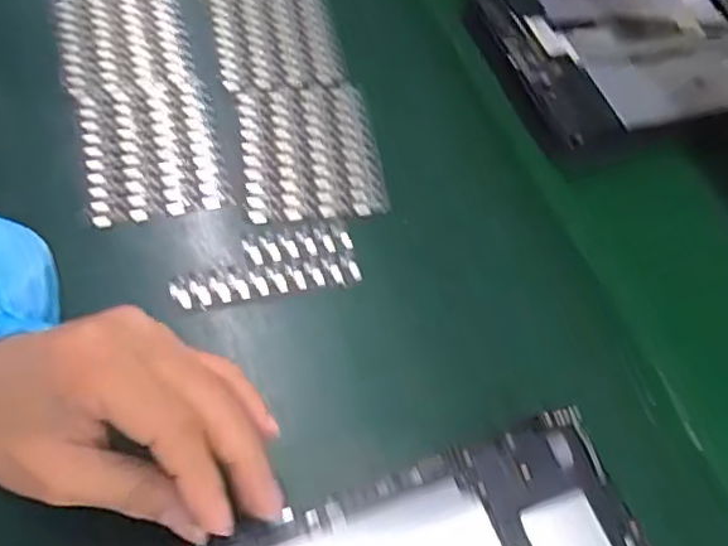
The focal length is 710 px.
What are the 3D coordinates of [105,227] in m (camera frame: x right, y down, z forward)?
(-0.144, -0.025, 0.394)

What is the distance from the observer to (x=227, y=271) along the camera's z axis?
1.248 ft

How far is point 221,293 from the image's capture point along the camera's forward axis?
1.229ft

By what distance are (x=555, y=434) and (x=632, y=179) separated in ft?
0.672

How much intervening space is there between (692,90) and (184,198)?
0.338 m

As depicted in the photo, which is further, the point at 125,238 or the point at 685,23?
the point at 685,23

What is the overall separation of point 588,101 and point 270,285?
23.8 cm

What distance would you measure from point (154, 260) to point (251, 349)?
73mm

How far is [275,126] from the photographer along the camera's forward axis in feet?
1.444

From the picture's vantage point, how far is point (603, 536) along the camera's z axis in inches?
11.87

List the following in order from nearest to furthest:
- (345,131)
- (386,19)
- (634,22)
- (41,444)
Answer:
1. (41,444)
2. (345,131)
3. (634,22)
4. (386,19)

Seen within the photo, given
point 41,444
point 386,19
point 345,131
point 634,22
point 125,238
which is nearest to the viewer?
point 41,444

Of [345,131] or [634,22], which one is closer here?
[345,131]

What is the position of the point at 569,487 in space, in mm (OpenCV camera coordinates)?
(91, 94, 310)

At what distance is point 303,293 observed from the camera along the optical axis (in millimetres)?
379

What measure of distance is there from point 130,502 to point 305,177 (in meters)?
0.225

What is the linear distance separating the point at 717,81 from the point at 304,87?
27.8 centimetres

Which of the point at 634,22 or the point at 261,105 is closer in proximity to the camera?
the point at 261,105

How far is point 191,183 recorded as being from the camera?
16.22 inches

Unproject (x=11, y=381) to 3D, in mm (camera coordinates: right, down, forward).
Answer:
(-126, 39, 253)

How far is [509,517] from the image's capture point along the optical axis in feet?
0.990

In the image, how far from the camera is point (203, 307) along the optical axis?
0.370 m

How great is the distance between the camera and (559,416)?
12.76 inches
